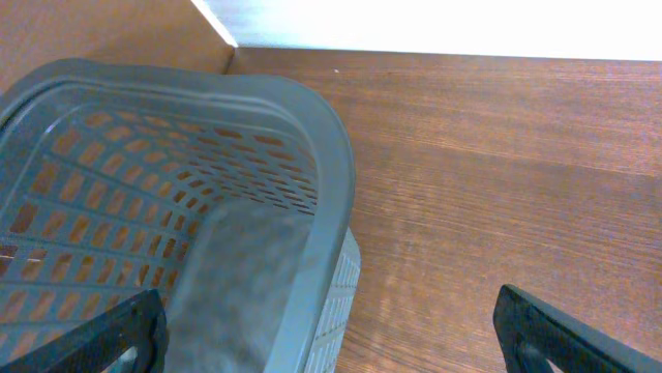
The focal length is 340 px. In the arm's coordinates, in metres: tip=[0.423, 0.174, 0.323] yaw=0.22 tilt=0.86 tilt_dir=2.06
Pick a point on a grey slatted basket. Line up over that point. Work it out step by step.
Grey slatted basket: pixel (178, 170)
Going straight down, the gripper lands at: (413, 312)
Error right in the image ≈ -0.250 m
Error up in the image ≈ 0.154 m
Image right, in the arm's axes = (cos(yaw), sin(yaw)) = (cos(0.22), sin(0.22)) = (0.976, 0.218)
Image up, in the arm's axes = (-sin(yaw), cos(yaw)) = (-0.218, 0.976)
Move = error right * image right + error up * image up = -0.250 * (0.976, 0.218) + 0.154 * (-0.218, 0.976) = (-0.278, 0.096) m
Target = tip + move = (0.423, 0.174) + (-0.278, 0.096) = (0.145, 0.270) m
Length of the move = sqrt((-0.278)^2 + 0.096^2) = 0.294 m
Lined up before the move (within 0.02 m)? 0.294 >= 0.02, so no
